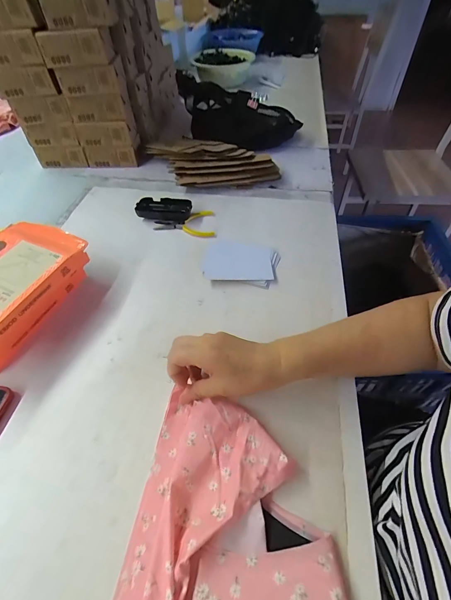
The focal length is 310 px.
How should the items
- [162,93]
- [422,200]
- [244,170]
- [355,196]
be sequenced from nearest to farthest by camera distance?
[244,170]
[162,93]
[422,200]
[355,196]

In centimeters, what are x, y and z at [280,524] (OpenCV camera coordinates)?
(5.3, 21.7, 30.0)

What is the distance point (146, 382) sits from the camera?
1.315 ft

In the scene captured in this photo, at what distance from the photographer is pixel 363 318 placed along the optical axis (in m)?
0.370

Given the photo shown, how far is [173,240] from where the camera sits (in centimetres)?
59.5

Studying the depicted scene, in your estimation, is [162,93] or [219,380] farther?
[162,93]

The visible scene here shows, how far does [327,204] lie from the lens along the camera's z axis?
2.162 feet

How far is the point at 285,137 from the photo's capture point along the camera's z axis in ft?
2.776

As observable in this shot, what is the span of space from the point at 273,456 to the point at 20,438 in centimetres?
28.9

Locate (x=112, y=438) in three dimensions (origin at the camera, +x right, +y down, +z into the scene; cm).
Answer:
(-13.0, 15.9, 35.8)

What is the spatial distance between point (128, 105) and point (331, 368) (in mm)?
738

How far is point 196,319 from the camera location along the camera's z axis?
0.468 meters

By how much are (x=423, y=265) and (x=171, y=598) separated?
1.275 meters

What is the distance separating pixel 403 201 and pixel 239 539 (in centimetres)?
137.8

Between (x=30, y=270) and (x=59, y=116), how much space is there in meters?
0.476

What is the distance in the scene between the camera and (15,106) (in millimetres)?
678

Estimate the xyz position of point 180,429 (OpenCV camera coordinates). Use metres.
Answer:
(-0.053, 0.150, 0.361)

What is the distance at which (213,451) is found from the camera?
0.334 meters

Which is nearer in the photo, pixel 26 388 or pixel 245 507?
pixel 245 507

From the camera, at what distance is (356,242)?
118.5 centimetres

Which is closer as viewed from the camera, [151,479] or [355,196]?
[151,479]

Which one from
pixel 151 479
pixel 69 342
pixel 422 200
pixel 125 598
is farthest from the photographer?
pixel 422 200

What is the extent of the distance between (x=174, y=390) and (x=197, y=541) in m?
0.150
